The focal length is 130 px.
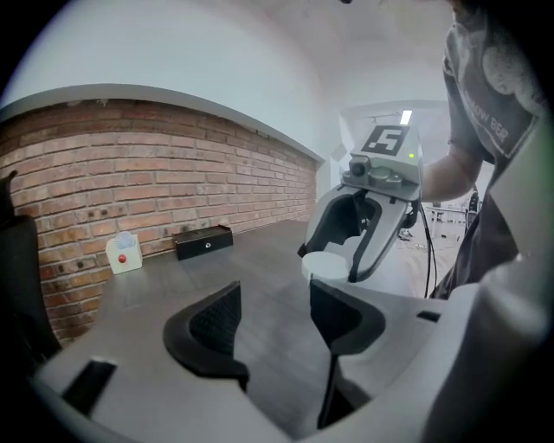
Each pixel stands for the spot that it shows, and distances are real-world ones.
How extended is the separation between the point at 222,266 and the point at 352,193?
416 mm

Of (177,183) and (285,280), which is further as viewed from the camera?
(177,183)

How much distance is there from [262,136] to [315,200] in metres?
1.097

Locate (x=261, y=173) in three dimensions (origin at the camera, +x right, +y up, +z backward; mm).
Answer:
(-105, 336, -923)

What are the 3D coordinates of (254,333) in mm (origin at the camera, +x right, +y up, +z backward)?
(-36, -192, -176)

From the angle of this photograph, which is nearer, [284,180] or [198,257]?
[198,257]

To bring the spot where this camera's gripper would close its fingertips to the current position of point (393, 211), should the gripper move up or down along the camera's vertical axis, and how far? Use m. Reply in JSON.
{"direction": "up", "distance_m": 0.061}

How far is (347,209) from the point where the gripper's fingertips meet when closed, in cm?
12.9

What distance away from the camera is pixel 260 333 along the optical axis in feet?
0.580

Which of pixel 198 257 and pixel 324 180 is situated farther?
pixel 324 180

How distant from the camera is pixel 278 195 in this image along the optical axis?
42.77 inches

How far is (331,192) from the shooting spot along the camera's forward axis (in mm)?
179

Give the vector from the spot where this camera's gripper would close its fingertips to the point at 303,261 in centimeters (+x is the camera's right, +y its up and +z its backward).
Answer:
(2.0, 1.0, -1.7)

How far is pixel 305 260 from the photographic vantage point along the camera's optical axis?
0.127 metres

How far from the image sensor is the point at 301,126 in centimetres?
103.6

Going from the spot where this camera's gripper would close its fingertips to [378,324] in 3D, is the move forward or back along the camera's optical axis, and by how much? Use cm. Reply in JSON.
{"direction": "back", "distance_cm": 7.3}

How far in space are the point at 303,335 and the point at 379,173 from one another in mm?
263

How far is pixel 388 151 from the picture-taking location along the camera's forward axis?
0.376 feet

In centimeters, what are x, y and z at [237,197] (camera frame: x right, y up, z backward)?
(-23.8, 13.3, -78.1)

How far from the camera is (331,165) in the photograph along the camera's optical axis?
159.8cm

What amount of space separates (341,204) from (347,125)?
2.291 meters

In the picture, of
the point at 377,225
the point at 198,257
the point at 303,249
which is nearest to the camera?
the point at 377,225

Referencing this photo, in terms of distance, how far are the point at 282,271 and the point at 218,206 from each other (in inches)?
20.16

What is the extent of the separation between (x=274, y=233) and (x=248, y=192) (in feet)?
1.054

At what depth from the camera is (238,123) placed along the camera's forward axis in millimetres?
711

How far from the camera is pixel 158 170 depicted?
437mm

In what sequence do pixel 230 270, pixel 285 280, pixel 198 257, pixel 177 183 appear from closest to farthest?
pixel 285 280, pixel 230 270, pixel 198 257, pixel 177 183
